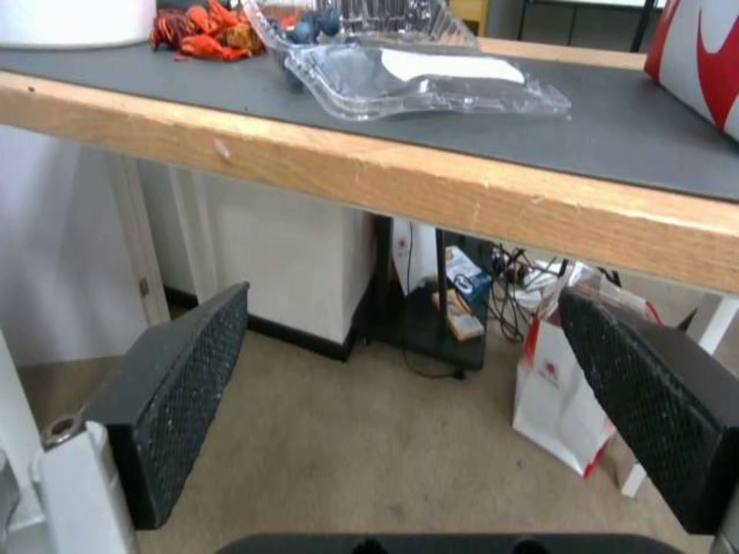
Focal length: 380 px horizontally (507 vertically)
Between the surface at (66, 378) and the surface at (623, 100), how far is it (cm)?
144.8 centimeters
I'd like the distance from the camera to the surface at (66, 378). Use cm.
112.8 centimeters
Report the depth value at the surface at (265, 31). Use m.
0.293 meters
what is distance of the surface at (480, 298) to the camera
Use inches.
52.9 inches
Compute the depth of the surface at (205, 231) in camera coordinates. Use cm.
116.1 centimeters
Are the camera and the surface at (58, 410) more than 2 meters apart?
no
